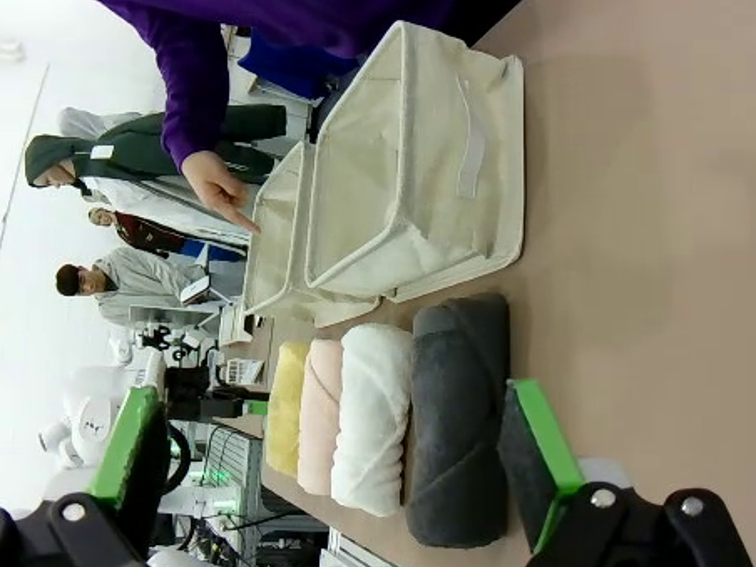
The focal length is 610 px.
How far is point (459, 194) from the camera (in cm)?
52.1
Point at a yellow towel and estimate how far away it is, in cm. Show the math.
Pixel: (283, 412)
Opposite edges: (279, 471), (291, 342)
Size in the image = √((291 - 279)² + (471 - 342)²) = 130 px
Real size ≈ 21.3 cm
Depth = focal length × real size / size in the image = 610 × 21.3 / 130 = 99.9 cm
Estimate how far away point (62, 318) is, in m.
5.22
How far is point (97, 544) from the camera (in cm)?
8.1
